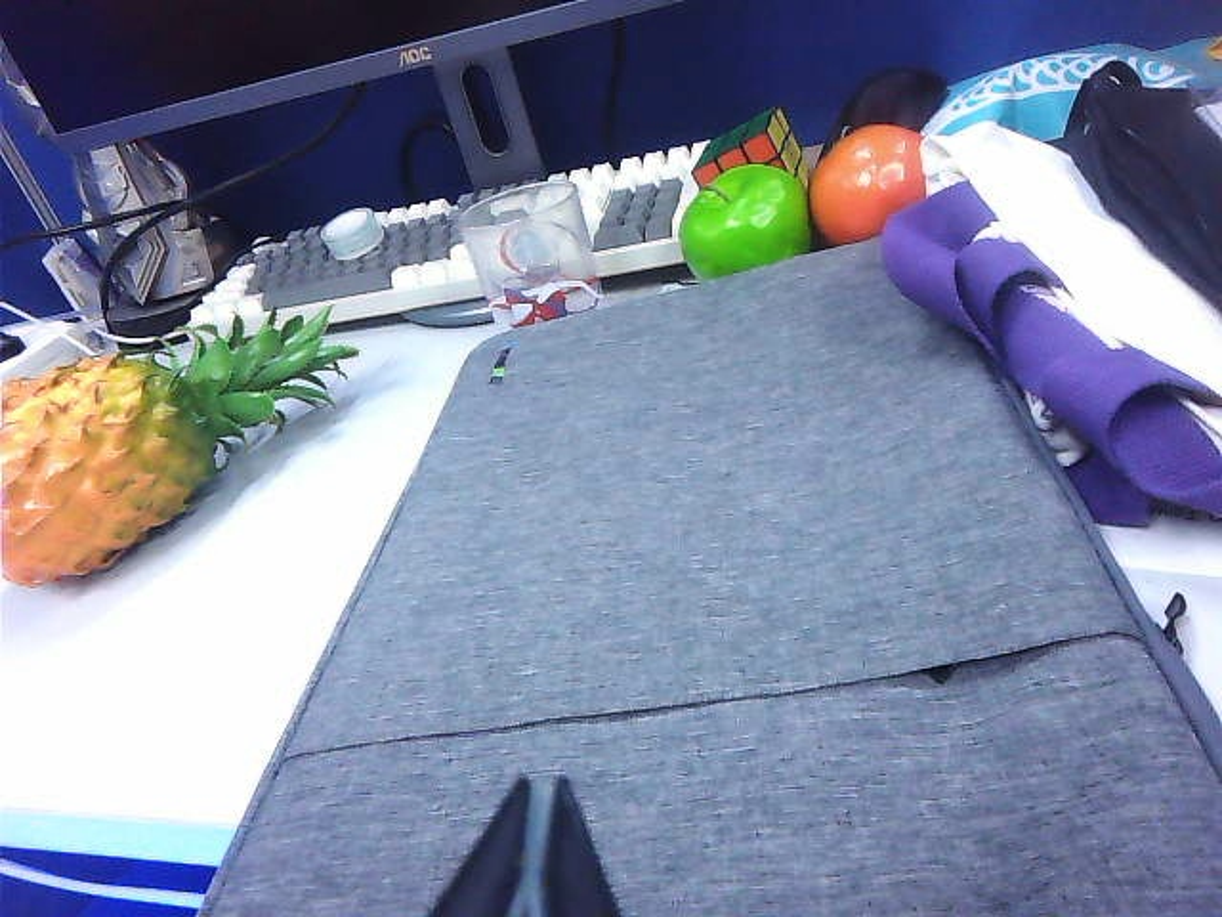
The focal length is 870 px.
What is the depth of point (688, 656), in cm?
28.6
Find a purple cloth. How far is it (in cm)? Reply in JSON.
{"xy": [1091, 365], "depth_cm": 29.8}
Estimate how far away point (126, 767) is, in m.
0.34
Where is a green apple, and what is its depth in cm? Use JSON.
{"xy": [743, 220], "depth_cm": 51.7}
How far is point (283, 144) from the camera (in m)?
0.80
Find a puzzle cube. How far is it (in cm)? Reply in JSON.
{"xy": [747, 144], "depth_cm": 57.9}
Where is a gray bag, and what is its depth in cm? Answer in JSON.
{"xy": [764, 575], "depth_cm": 30.9}
